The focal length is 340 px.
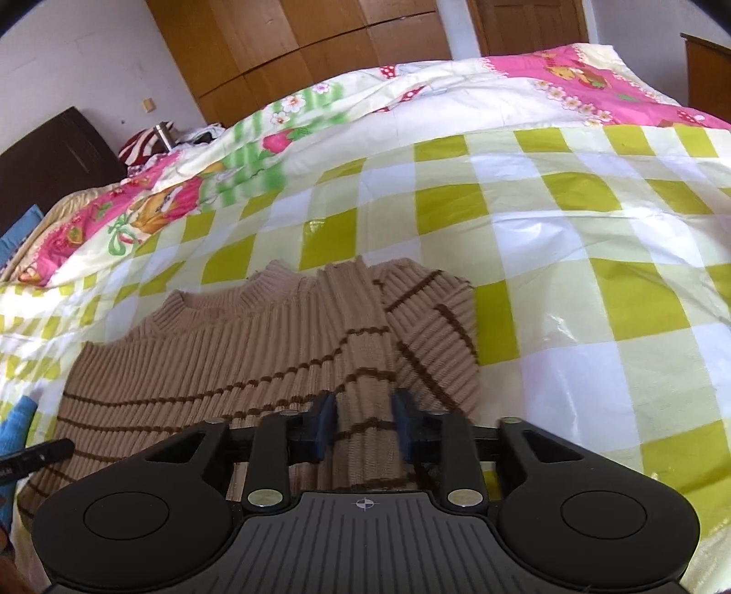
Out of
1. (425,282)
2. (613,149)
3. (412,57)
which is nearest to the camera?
(425,282)

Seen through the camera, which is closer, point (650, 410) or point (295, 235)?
point (650, 410)

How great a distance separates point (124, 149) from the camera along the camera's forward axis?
3.933 ft

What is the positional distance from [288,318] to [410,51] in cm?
204.6

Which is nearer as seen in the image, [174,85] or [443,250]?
[443,250]

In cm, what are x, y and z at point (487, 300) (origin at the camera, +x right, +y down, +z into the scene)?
(7.0, -0.9, 19.1)

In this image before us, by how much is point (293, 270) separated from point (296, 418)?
20.6 cm

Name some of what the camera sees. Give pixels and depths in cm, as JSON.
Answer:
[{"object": "sweater", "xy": [228, 346], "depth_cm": 20.4}]

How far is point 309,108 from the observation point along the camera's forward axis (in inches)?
28.70

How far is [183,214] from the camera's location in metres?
0.481

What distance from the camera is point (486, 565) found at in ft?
0.128

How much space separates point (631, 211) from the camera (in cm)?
19.2

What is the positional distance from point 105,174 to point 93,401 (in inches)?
58.33

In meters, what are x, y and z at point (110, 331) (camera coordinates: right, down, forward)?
(-0.319, 0.018, 0.337)

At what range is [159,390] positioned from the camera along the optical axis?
18.5cm

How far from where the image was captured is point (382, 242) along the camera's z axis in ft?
0.856

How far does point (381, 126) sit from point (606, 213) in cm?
27.5

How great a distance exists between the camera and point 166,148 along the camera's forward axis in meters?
1.267
